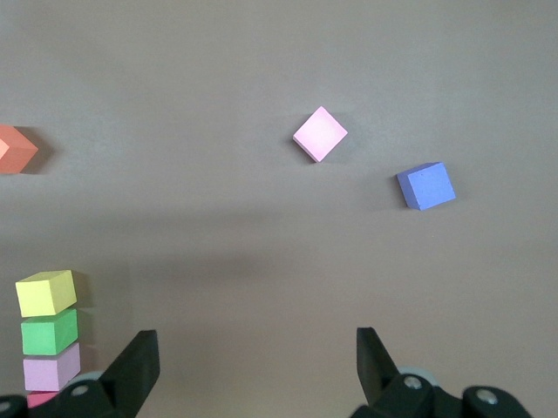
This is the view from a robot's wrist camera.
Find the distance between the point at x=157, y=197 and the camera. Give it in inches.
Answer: 23.8 inches
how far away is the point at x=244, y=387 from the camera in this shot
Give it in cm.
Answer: 64.7 centimetres
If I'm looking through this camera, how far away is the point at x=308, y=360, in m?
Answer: 0.634 metres
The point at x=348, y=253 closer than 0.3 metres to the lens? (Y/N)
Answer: N
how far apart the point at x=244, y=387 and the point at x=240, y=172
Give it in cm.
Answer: 41.2 centimetres
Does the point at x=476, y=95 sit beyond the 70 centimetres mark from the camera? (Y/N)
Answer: N
